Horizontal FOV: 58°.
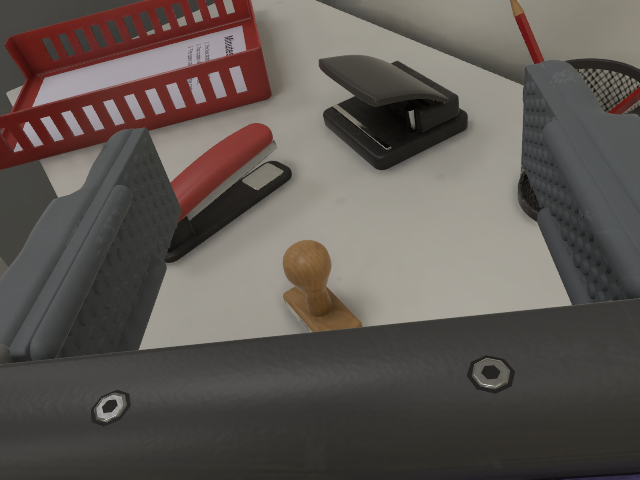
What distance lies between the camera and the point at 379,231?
0.471m

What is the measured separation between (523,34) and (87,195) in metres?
0.365

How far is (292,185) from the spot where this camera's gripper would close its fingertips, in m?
0.389

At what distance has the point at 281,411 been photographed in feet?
0.203

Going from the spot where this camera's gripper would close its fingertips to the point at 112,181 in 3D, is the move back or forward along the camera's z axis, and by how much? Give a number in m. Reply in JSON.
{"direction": "back", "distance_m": 0.022}

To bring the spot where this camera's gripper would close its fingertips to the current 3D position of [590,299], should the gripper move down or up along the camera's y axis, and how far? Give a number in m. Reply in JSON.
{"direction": "down", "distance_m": 0.036}

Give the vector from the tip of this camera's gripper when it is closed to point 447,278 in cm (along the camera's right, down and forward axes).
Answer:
(8.9, 5.3, 26.9)

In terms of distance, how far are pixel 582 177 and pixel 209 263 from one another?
408 millimetres

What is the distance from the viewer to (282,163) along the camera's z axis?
568 mm

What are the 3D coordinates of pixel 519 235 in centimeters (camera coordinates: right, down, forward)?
(15.2, -0.3, 43.8)

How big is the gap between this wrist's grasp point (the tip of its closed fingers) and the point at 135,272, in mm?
60

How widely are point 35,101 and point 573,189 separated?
823 mm

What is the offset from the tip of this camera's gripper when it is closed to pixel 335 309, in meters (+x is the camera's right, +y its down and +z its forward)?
(0.007, 0.073, 0.247)

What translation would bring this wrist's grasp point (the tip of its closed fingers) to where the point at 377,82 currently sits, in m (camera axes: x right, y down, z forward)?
(0.047, -0.114, 0.357)

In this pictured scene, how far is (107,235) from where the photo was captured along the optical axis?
0.117 metres

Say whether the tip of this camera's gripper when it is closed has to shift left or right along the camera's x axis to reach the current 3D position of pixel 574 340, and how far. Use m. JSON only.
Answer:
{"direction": "right", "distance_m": 0.023}

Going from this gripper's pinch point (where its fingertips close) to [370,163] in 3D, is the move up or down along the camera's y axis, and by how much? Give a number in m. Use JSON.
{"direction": "up", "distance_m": 0.046}

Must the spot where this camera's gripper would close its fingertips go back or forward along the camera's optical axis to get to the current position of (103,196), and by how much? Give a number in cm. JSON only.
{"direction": "back", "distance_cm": 2.6}

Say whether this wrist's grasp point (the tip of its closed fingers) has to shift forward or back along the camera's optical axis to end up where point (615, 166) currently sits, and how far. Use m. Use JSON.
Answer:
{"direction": "back", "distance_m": 0.053}

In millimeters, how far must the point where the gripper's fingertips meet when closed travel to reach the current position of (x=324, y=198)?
364
